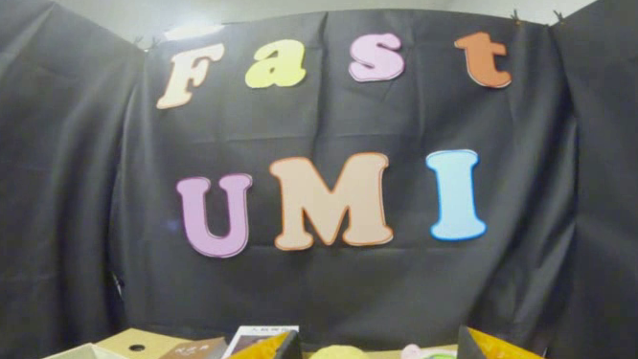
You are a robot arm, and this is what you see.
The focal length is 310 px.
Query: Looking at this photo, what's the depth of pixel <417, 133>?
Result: about 105.6 cm
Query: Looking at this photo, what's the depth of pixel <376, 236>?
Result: about 98.8 cm
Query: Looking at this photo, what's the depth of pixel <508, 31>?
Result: about 113.9 cm
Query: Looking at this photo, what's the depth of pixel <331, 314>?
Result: about 96.6 cm
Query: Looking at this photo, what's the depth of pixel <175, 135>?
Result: about 124.9 cm
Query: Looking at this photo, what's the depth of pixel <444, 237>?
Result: about 94.1 cm
